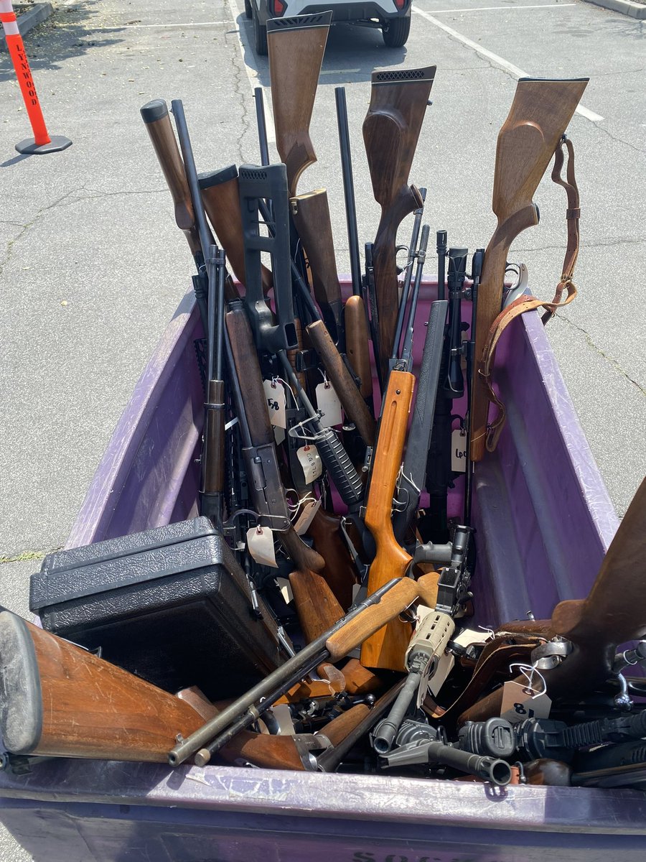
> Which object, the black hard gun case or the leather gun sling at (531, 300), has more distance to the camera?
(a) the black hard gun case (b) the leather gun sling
b
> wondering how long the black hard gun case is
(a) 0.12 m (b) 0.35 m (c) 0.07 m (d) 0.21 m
b
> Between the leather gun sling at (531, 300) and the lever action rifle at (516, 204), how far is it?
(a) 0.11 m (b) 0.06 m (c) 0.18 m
c
